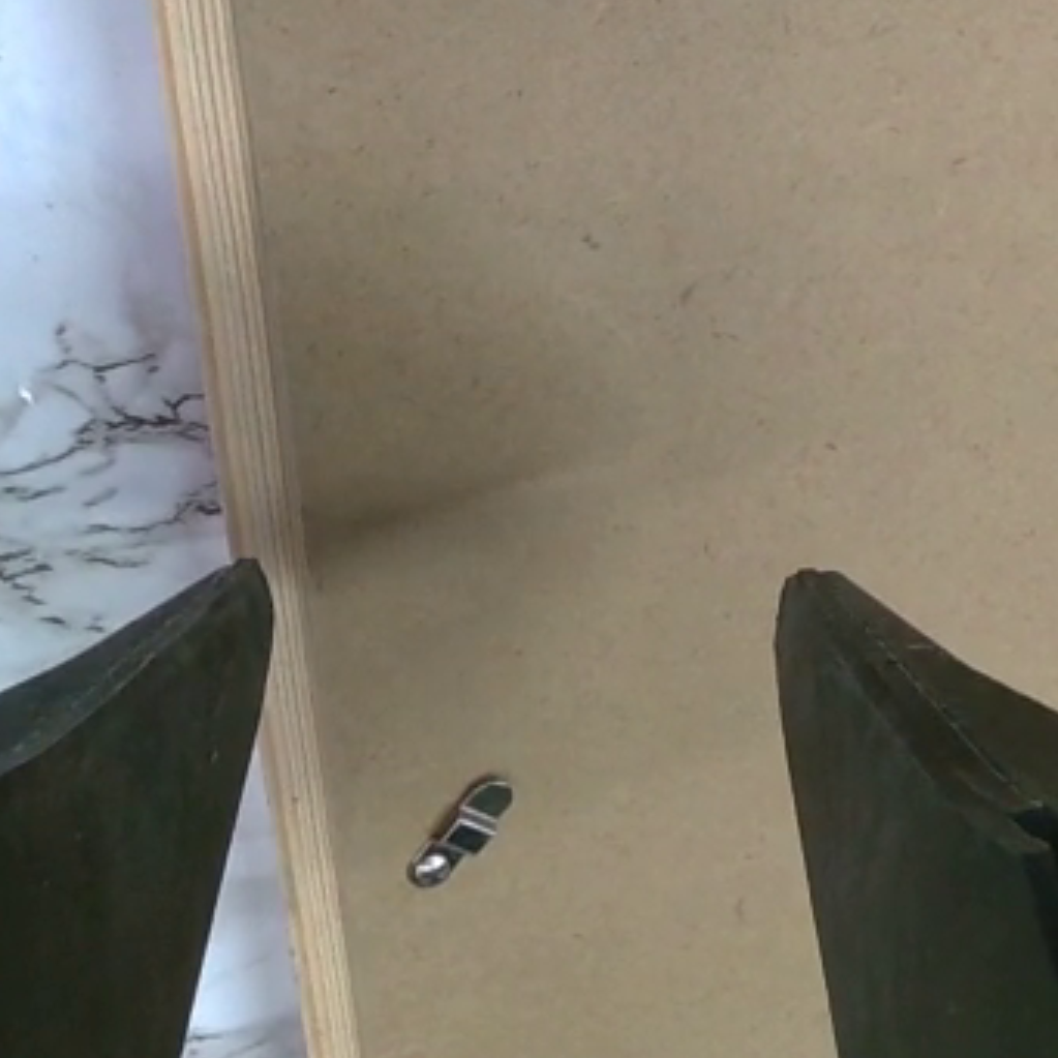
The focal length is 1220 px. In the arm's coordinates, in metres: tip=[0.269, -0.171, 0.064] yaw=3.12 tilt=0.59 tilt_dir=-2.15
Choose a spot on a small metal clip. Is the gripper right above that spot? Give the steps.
Small metal clip: at (466, 836)
Spot straight below the gripper: (465, 502)
Offset right in the picture ≈ -0.002 m
Offset up in the picture ≈ -0.060 m
Picture right, in the arm's axes = (cos(yaw), sin(yaw)) = (cos(3.12), sin(3.12)) = (-1.000, 0.022)
Picture up, in the arm's axes = (-sin(yaw), cos(yaw)) = (-0.022, -1.000)
Move = offset right × picture right + offset up × picture up = -0.002 × (-1.000, 0.022) + (-0.060) × (-0.022, -1.000) = (0.003, 0.060) m
Goal = tip + move = (0.269, -0.171) + (0.003, 0.060) = (0.272, -0.111) m
Length of the move = √(0.003² + 0.060²) = 0.060 m
Lined up (within 0.02 m)? 0.060 ≥ 0.02, so no
